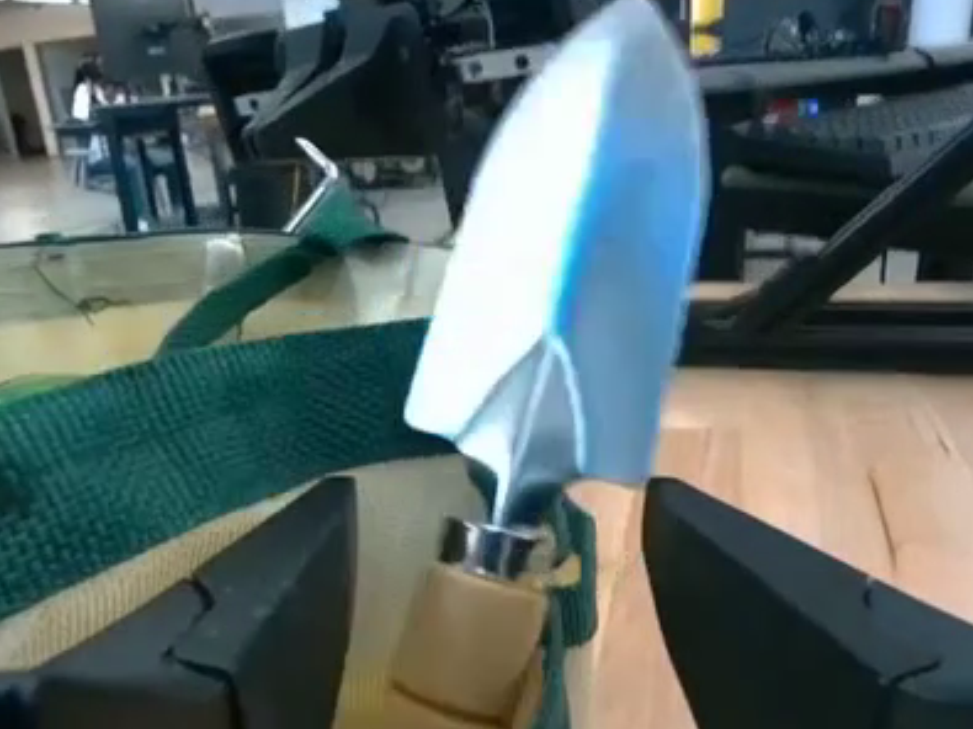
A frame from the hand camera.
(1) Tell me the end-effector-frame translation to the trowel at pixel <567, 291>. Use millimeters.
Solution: It needs 6 mm to the right, 32 mm up and 3 mm back.
